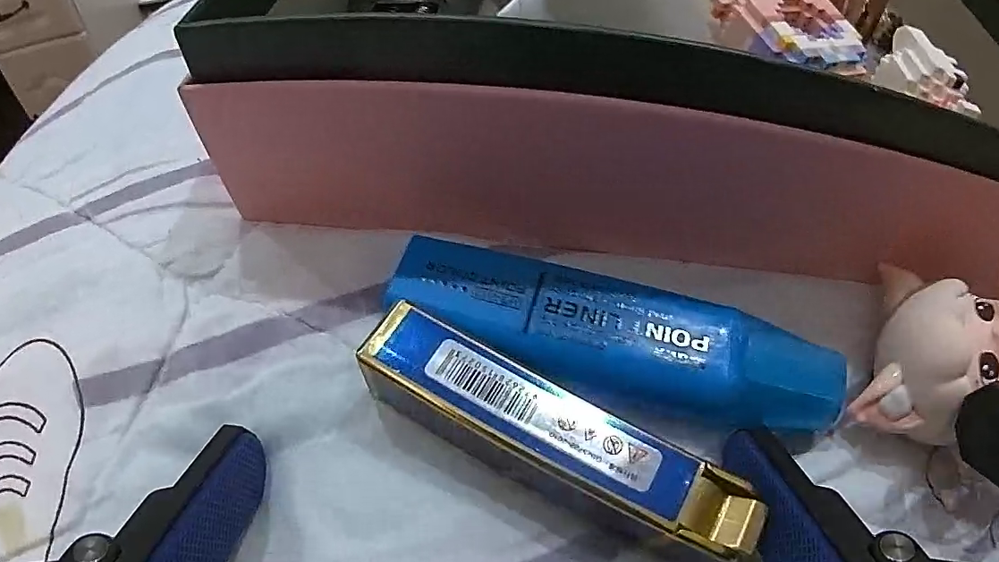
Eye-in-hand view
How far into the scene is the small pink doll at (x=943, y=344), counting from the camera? About 9.2 cm.
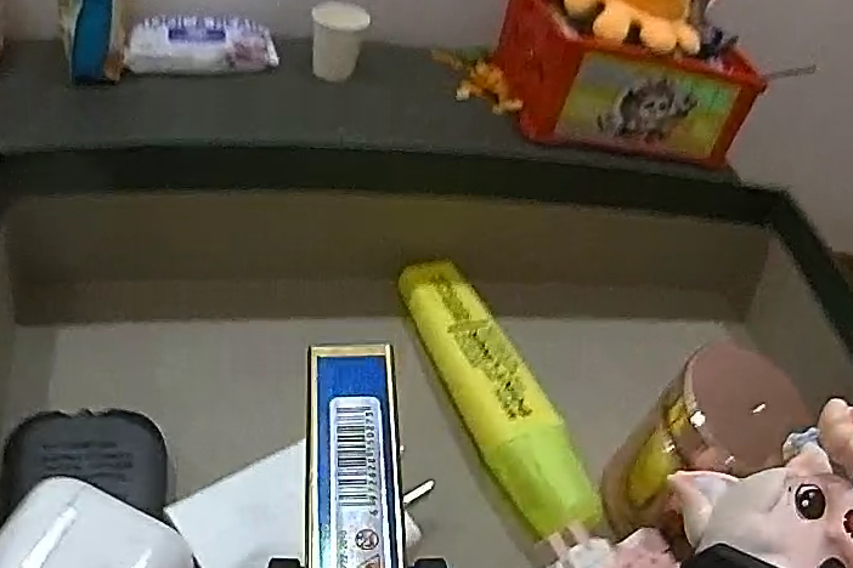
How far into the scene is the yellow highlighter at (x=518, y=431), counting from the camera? About 20.7 cm.
